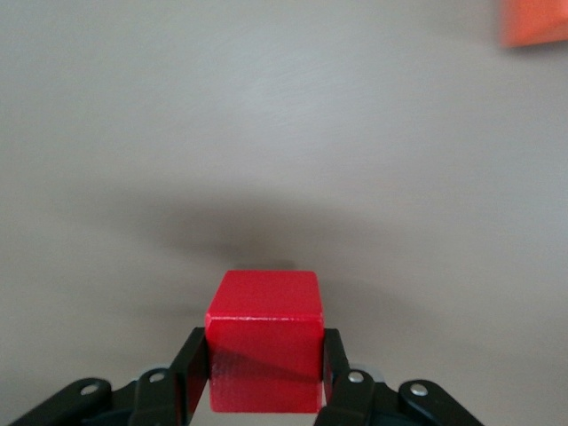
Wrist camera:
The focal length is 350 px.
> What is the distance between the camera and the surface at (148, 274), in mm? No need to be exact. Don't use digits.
two hundred nineteen millimetres
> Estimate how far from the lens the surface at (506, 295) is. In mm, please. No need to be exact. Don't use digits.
two hundred thirty-two millimetres
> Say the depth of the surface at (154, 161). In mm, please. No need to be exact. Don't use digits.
two hundred six millimetres
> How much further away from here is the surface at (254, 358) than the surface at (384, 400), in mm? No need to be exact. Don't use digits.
thirty-four millimetres
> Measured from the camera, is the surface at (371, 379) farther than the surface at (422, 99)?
no
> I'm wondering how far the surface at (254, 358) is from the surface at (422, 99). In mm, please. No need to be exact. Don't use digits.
one hundred seventy-three millimetres
